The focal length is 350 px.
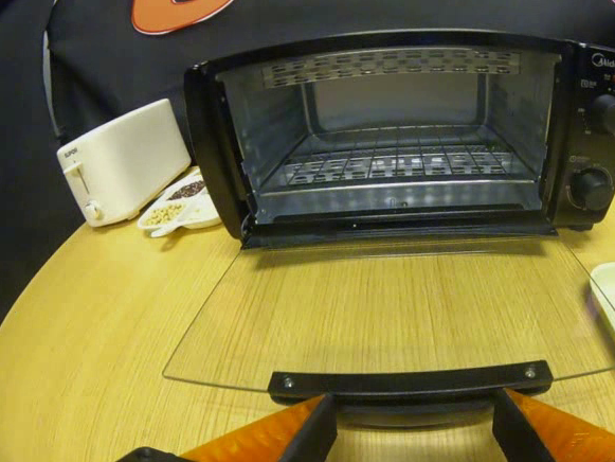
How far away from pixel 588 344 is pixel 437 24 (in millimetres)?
578

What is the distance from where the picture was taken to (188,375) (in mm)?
212

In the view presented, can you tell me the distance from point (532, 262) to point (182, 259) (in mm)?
336

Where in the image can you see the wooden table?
(93, 316)

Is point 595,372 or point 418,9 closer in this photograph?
point 595,372

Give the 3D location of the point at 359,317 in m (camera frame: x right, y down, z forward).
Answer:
(0.033, 0.066, 0.221)

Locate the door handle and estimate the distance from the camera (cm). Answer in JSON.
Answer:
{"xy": [411, 383], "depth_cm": 13.6}

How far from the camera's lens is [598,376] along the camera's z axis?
123 mm

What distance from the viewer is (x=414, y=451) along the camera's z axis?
0.130 m

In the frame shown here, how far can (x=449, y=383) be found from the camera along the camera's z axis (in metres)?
0.129

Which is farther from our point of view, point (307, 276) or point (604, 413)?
point (307, 276)

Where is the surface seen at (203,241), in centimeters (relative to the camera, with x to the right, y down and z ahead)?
(-11.8, 1.0, 37.0)

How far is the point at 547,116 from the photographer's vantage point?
0.183 metres

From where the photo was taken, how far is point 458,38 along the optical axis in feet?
0.538

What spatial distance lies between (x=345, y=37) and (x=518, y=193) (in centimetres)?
19.0

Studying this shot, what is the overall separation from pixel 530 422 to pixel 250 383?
16.4 centimetres

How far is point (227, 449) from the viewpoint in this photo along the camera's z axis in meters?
0.092

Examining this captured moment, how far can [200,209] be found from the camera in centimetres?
40.8

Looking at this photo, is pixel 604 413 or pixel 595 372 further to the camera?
pixel 595 372
